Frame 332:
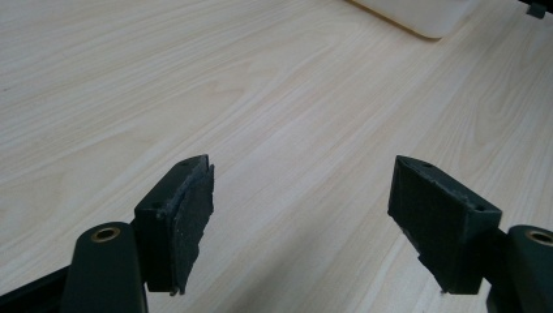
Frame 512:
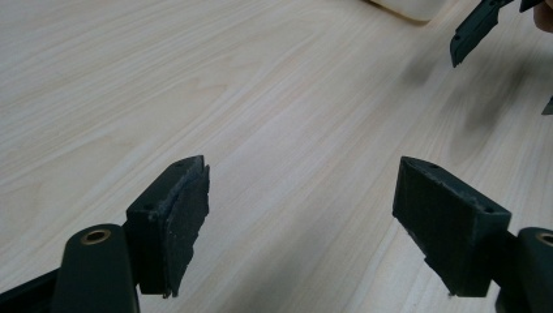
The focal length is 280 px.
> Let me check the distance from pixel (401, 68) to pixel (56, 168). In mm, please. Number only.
275
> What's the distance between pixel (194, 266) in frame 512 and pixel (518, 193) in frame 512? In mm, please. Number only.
213
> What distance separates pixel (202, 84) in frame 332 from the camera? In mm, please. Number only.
227
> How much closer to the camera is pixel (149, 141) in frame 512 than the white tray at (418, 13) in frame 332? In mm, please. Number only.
110
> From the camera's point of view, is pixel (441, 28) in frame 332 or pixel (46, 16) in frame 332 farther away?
pixel (441, 28) in frame 332
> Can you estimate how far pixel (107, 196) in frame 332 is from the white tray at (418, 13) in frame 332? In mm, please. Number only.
330
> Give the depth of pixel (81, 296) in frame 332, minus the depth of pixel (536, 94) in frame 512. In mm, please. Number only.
-205
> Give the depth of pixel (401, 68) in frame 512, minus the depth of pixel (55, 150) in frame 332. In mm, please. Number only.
81
